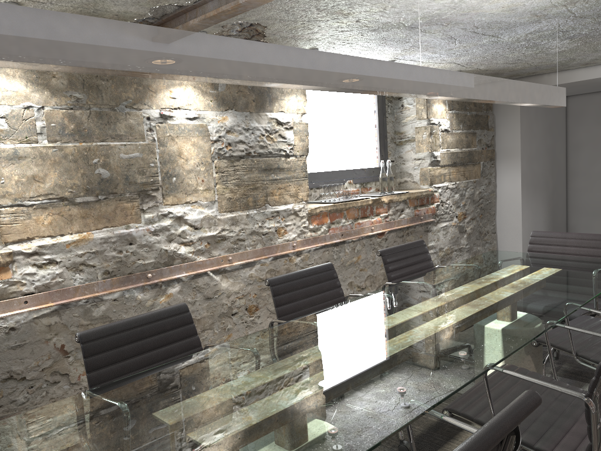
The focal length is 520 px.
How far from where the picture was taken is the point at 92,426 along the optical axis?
143 cm

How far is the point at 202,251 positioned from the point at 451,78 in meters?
1.76

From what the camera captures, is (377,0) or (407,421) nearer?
(407,421)

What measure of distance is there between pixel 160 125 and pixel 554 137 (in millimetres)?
5144

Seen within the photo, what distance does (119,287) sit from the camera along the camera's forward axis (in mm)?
2790

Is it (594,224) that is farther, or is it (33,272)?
(594,224)

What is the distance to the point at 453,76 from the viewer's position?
2.24 m

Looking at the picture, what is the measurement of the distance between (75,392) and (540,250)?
294cm

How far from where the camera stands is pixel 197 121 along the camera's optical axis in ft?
10.3

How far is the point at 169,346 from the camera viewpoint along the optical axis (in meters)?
2.09

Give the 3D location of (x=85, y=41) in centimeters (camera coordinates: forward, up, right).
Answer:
(115, 40, -47)

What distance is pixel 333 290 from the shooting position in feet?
9.25

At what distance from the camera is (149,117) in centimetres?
291

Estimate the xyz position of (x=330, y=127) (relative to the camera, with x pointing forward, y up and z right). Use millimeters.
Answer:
(4511, 852, 257)

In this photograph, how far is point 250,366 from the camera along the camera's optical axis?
1786 millimetres

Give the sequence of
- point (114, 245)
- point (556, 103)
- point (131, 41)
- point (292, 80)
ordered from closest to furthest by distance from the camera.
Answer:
point (131, 41) → point (292, 80) → point (114, 245) → point (556, 103)

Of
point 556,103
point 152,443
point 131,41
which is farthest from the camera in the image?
point 556,103

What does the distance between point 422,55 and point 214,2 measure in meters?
2.14

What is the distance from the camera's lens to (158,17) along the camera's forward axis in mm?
2609

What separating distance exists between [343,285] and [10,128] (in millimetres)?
2563

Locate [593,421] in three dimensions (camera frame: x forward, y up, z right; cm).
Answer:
(151, -57, 85)

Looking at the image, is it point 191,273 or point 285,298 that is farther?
point 191,273

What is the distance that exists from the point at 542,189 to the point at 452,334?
4.79m
